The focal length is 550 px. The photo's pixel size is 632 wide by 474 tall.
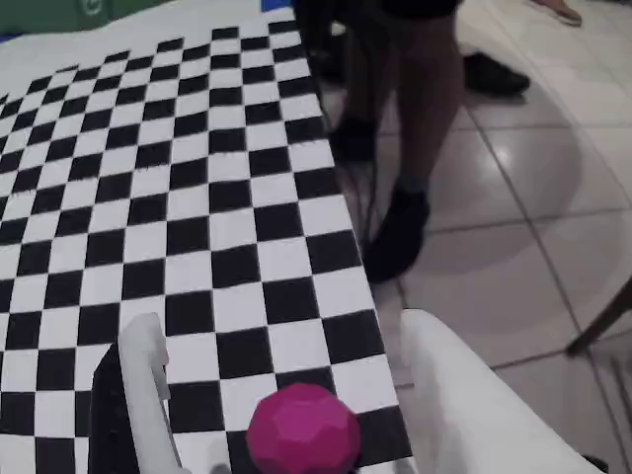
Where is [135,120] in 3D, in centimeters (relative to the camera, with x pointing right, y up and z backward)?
(-12.5, 6.4, -28.0)

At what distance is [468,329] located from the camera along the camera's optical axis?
3.613 ft

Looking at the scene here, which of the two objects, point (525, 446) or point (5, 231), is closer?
point (525, 446)

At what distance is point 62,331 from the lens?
0.623 ft

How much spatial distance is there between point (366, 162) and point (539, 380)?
2.182 feet

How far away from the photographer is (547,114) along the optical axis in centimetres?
164.1

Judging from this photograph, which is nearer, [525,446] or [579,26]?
[525,446]

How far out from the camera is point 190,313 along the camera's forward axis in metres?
0.200

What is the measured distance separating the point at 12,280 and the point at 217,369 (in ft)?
0.382

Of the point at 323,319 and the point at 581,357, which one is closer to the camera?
the point at 323,319

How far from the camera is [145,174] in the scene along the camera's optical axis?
0.824ft

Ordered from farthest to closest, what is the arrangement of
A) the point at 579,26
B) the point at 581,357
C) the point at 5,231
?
1. the point at 579,26
2. the point at 581,357
3. the point at 5,231

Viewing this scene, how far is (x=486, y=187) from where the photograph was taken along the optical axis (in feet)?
4.552

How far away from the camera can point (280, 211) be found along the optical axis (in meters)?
0.237

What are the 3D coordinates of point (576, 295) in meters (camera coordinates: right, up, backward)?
(0.518, -0.146, -1.167)

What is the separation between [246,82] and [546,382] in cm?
93.9

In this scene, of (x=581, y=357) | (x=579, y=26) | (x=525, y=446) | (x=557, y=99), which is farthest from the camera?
(x=579, y=26)

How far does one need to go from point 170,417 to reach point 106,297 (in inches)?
2.47

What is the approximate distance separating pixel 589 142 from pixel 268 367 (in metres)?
1.612

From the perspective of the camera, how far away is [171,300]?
0.204 metres

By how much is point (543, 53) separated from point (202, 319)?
6.736 ft

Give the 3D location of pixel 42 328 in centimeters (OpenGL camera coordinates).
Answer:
(-13.3, -4.0, -19.0)

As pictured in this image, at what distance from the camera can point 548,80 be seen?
5.876ft
